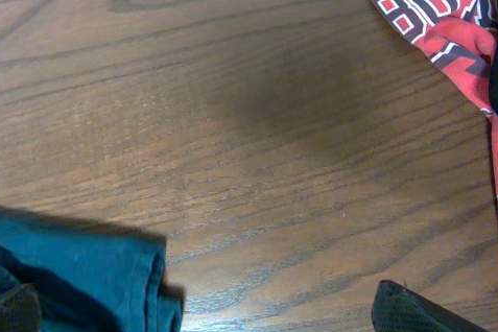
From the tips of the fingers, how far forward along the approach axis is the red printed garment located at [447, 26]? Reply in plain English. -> Ignoring sideways offset, the red printed garment located at [447, 26] is ahead of the fingertips along the approach axis by 0.147 m.
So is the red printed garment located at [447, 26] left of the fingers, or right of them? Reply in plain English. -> To reach the red printed garment located at [447, 26], the hand has to go right.
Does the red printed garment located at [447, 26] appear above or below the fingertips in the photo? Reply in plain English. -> In the photo, the red printed garment located at [447, 26] is above the fingertips.
